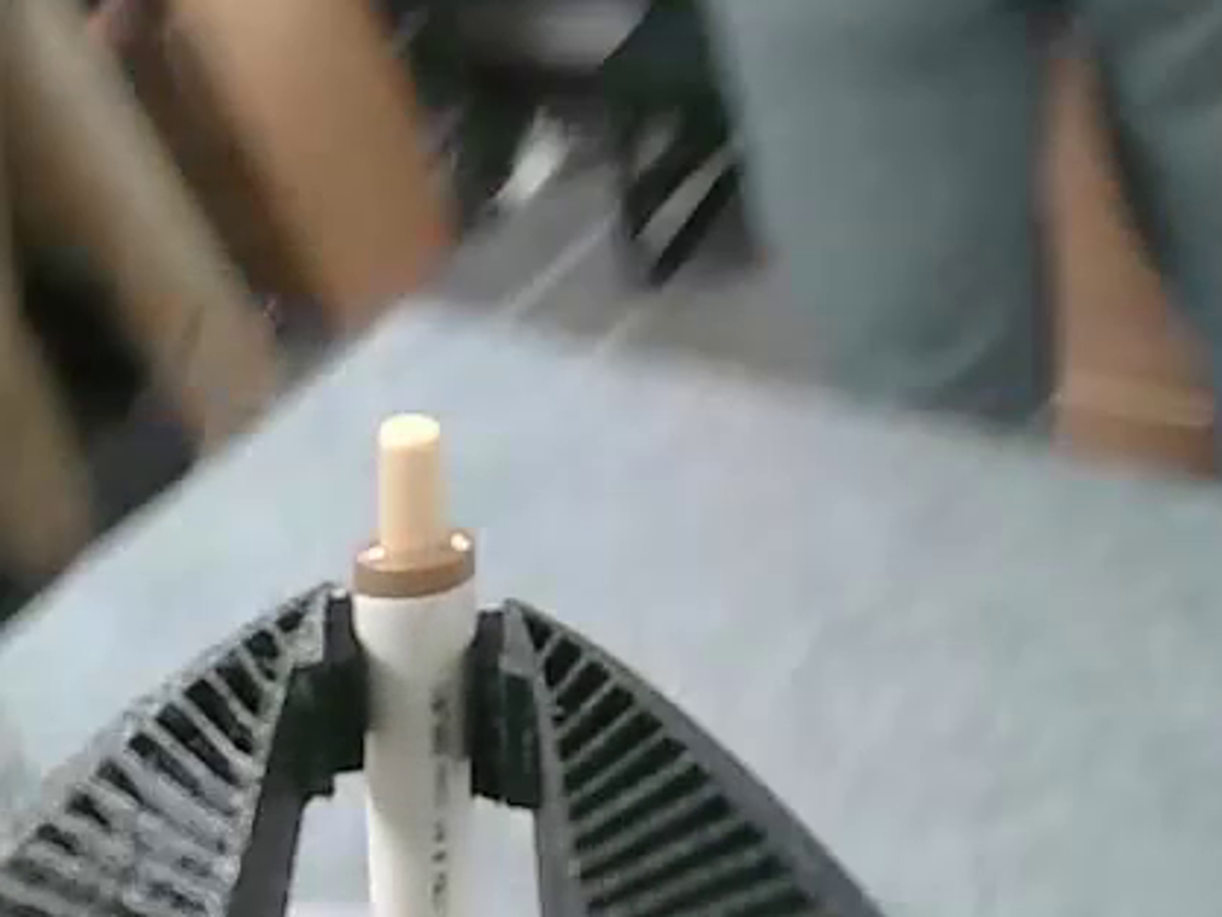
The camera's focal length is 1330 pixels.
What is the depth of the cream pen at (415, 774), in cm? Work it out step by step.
Physical size: about 1.1 cm
Edge pixels: (365, 775), (471, 774)
Size in the image = sqrt((471 - 365)^2 + (775 - 774)^2) = 106 px
Distance from the camera = focal length * physical size / size in the image = 1330 * 1.1 / 106 = 13.8 cm
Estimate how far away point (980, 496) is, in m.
0.585
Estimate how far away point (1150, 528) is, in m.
0.543
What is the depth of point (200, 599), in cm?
70.5
